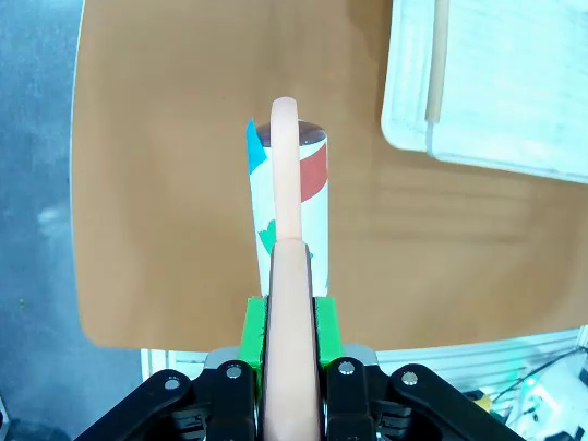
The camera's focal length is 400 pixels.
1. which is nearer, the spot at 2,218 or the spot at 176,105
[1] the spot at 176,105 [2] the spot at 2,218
[1] the spot at 176,105
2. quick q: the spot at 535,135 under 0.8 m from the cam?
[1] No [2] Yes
[2] Yes
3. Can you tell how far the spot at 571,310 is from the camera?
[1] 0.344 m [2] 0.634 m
[2] 0.634 m
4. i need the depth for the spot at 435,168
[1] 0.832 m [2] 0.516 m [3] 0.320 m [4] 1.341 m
[2] 0.516 m
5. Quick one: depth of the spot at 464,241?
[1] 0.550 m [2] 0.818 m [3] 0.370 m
[1] 0.550 m
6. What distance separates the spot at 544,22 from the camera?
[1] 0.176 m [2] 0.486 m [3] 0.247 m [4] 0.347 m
[2] 0.486 m
